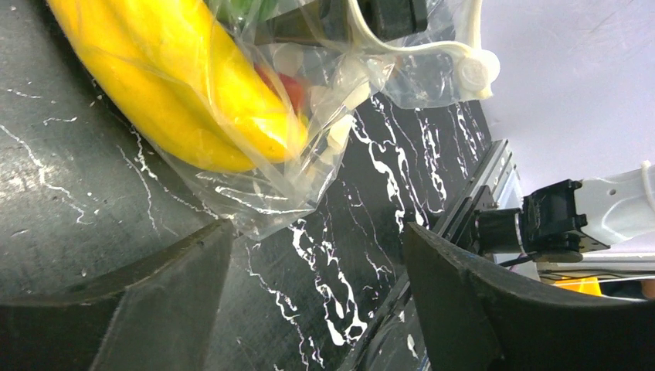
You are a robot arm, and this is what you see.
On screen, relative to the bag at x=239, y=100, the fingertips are lower.
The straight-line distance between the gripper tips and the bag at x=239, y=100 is 3 in.
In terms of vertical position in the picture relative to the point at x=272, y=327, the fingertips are further up.
